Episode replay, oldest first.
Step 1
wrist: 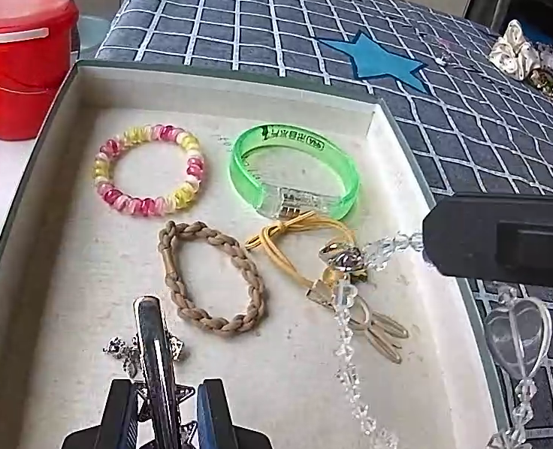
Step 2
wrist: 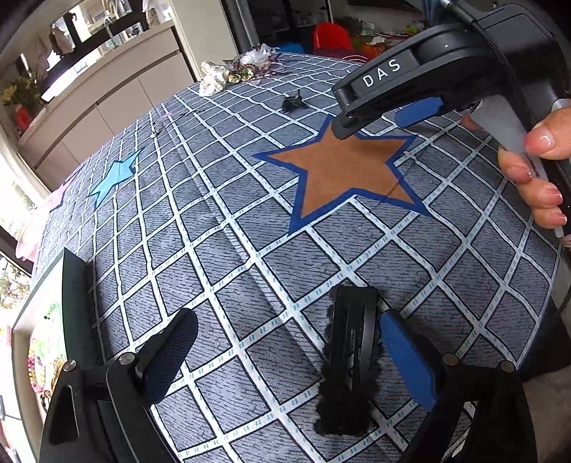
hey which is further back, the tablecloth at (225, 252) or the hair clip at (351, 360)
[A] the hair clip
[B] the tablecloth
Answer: [B] the tablecloth
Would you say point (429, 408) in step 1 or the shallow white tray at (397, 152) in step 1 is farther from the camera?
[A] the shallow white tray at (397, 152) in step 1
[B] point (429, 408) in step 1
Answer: [A] the shallow white tray at (397, 152) in step 1
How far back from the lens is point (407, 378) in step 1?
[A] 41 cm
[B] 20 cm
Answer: [B] 20 cm
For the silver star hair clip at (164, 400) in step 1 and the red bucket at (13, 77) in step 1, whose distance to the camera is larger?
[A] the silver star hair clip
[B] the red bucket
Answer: [B] the red bucket
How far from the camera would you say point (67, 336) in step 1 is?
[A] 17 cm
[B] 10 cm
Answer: [A] 17 cm
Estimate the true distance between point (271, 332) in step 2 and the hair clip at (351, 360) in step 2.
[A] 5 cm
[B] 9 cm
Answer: [A] 5 cm
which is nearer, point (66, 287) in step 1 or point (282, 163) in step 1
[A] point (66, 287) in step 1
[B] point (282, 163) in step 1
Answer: [A] point (66, 287) in step 1
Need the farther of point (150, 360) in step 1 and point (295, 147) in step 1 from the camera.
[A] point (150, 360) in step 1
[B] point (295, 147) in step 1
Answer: [B] point (295, 147) in step 1
